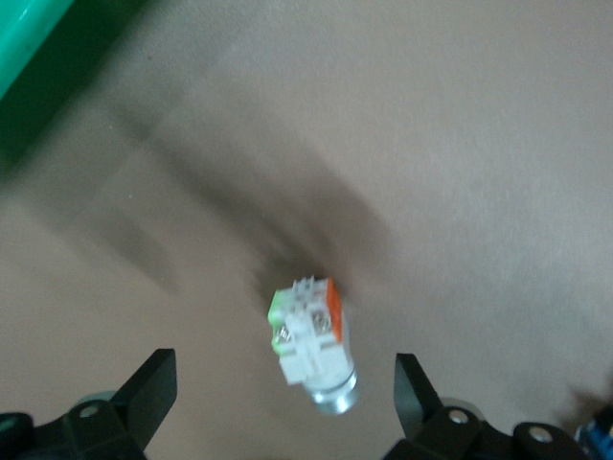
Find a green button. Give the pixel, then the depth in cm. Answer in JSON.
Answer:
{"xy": [311, 344], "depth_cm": 16.3}

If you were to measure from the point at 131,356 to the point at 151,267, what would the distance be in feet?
0.202

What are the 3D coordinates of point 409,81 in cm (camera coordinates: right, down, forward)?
(4.2, -6.5, 15.7)

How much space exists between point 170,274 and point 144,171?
0.055m

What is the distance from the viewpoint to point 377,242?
0.183 m

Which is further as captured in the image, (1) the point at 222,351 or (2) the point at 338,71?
(1) the point at 222,351

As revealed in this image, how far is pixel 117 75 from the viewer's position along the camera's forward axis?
0.165m

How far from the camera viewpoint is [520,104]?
0.157 metres

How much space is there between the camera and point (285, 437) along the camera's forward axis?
0.756ft

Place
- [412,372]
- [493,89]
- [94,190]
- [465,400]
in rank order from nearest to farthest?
[412,372], [493,89], [94,190], [465,400]

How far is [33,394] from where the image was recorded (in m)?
0.234

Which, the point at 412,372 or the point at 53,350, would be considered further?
the point at 53,350

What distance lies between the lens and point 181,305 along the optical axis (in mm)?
203

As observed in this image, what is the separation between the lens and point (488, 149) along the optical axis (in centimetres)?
16.4

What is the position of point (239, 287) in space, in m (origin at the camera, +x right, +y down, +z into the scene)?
(-0.037, 0.028, 0.197)

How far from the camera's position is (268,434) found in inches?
9.09

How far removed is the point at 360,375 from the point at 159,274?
0.124m

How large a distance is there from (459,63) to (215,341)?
0.184 meters
